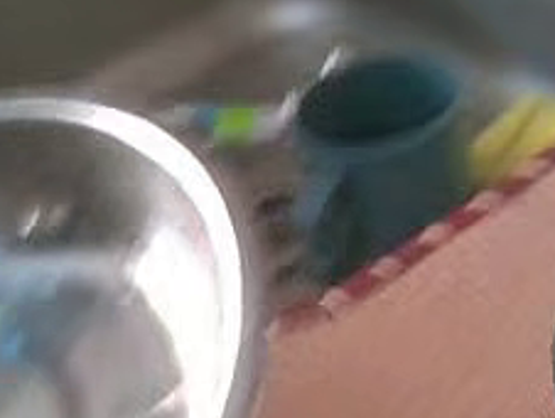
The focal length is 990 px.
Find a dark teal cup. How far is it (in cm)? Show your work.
Pixel: (401, 143)
Endpoints: (305, 174), (464, 158)
Apparent span = √((464 − 305)² + (174 − 158)²) = 160 px
Actual span ≈ 7.2 cm
Distance from the camera = focal length × actual span ÷ apparent span = 990 × 7.2 ÷ 160 = 44.5 cm
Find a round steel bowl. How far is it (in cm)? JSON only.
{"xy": [67, 252], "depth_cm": 19.1}
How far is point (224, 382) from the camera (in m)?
0.138
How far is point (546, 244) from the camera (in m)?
0.273
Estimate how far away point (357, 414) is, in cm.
24.7
